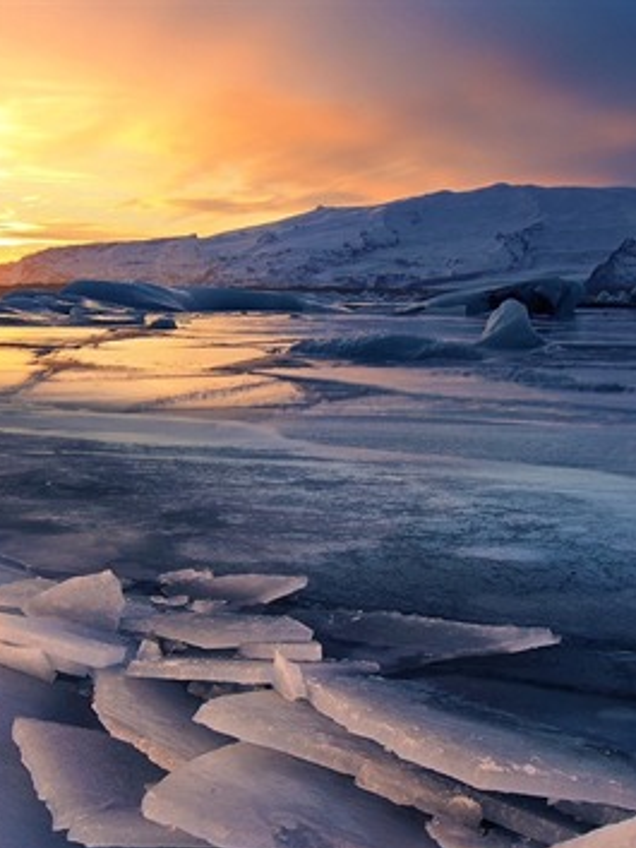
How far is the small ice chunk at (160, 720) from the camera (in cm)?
147.9
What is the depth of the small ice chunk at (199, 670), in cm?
160.3
